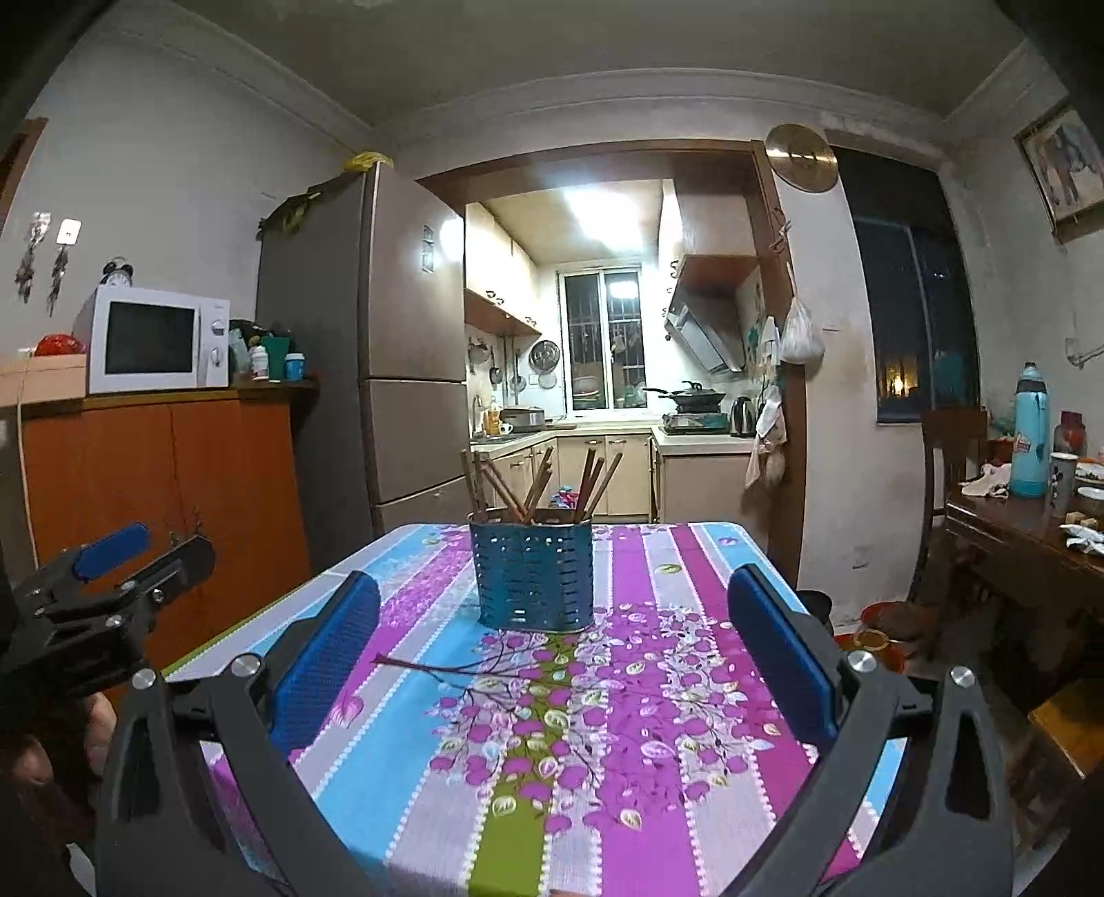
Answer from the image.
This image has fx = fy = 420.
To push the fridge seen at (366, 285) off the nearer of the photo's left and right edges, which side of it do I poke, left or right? Right
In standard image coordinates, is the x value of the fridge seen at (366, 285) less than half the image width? Yes
